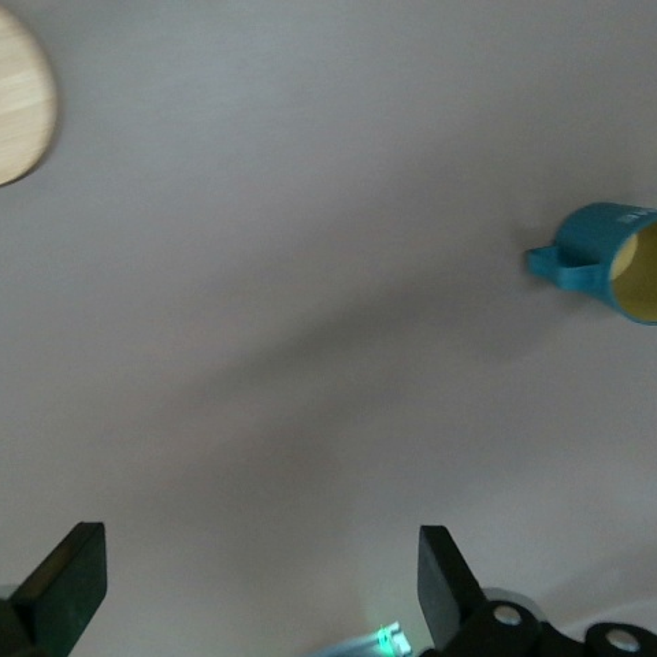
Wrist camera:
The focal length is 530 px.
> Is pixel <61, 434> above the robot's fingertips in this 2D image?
yes
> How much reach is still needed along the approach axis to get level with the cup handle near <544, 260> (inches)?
11
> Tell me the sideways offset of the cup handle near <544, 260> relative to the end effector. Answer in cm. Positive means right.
+21
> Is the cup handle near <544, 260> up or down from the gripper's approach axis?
up
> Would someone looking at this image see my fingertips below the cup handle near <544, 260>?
yes
